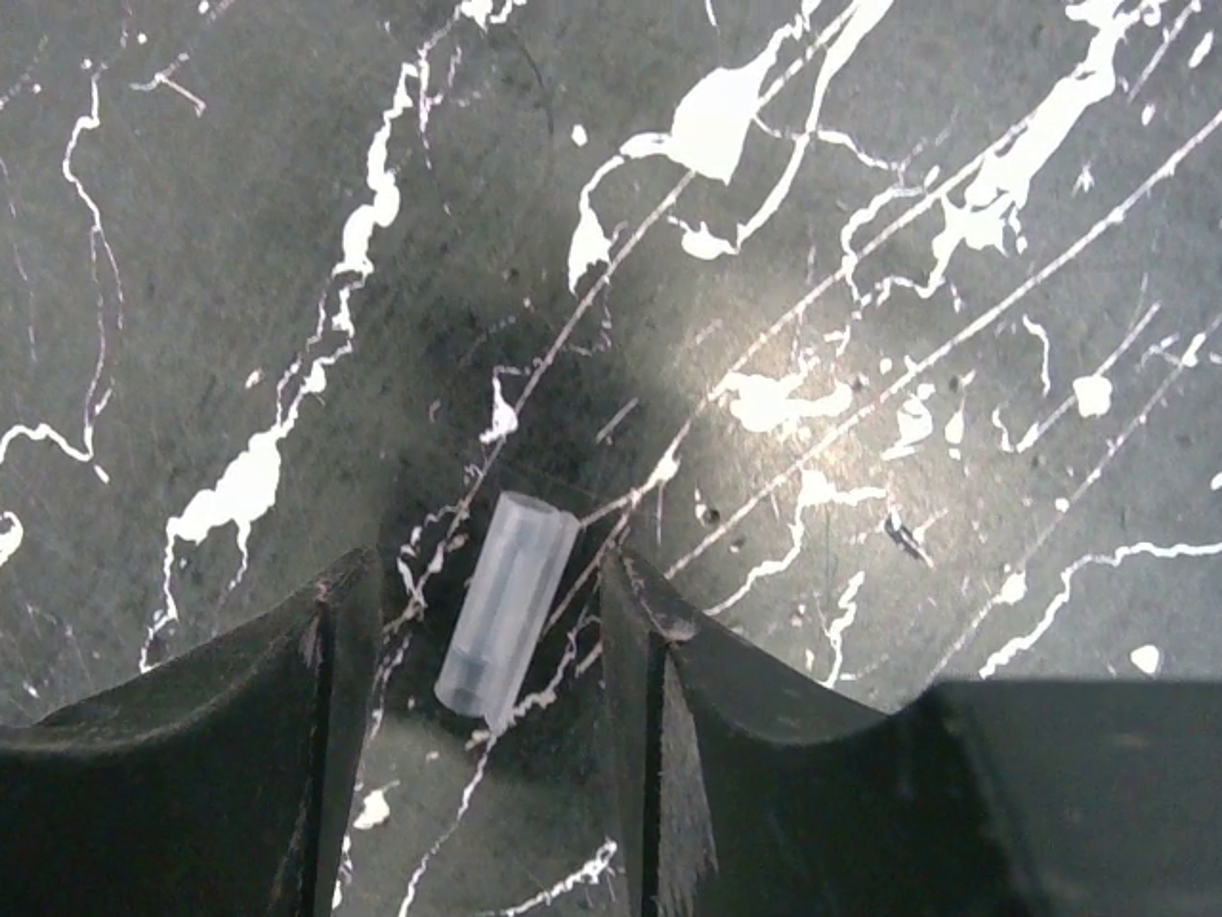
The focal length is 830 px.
1. Set the gripper width for the greyish translucent cap: how wide is it? Reply in plain English. (Use "skip" if it's out of view.)
1.5cm wide.
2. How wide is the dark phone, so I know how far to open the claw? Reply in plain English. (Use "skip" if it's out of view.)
skip
